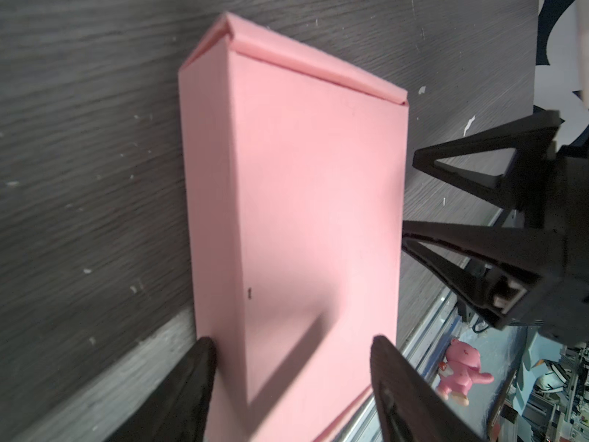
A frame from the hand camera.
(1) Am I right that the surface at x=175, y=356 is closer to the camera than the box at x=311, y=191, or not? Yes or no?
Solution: No.
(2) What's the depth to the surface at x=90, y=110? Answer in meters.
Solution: Roughly 0.083 m.
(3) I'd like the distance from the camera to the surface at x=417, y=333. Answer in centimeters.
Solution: Roughly 27.2 cm.
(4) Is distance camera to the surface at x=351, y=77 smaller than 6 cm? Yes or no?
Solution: No.
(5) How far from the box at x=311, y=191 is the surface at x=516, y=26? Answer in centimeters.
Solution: Roughly 44.1 cm.
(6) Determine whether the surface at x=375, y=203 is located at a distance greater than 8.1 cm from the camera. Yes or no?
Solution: Yes.
